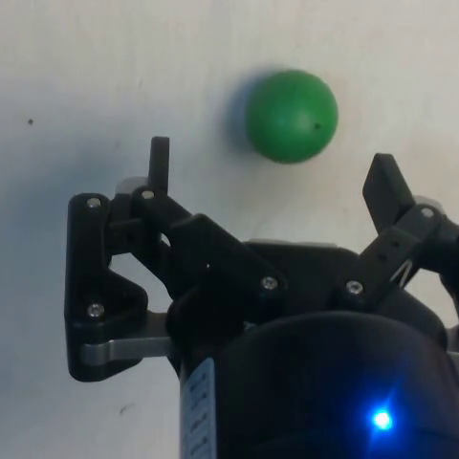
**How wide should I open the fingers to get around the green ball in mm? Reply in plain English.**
Somewhere near 41mm.

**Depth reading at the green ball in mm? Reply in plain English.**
Looks like 254mm.

